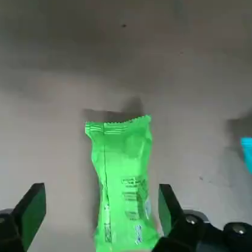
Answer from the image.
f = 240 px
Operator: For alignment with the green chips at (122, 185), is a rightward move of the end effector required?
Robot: yes
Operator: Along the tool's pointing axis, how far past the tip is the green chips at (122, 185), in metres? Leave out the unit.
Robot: 0.024
